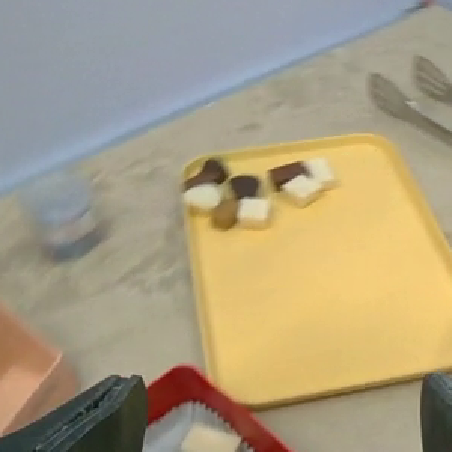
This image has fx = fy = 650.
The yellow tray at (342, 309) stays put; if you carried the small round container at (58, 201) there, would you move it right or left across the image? right
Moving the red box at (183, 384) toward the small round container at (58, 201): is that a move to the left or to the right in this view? left
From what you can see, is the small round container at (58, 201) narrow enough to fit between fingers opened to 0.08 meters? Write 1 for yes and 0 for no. 1
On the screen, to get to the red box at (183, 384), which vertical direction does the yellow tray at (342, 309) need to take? down
